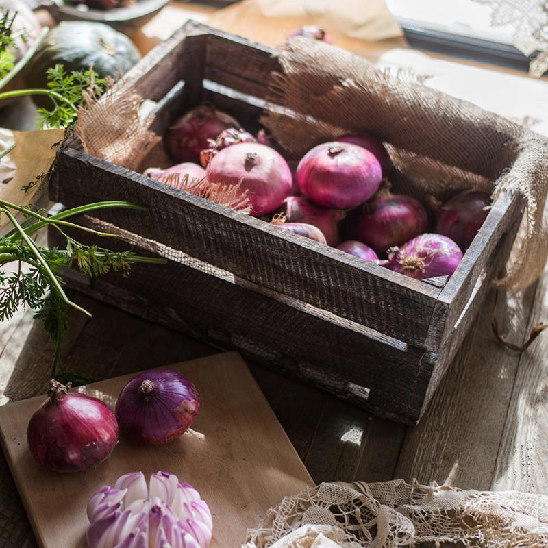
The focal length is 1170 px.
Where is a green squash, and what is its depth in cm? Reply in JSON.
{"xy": [81, 53], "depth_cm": 137.9}
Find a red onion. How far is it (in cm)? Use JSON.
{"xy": [71, 430], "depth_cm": 99.8}
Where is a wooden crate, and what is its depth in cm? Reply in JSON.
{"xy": [270, 262], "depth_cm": 105.5}
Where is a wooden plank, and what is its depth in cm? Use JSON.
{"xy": [254, 250], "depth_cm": 105.5}
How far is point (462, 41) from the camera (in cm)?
160.7
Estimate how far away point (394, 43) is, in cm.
158.5
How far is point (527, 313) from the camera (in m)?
1.249
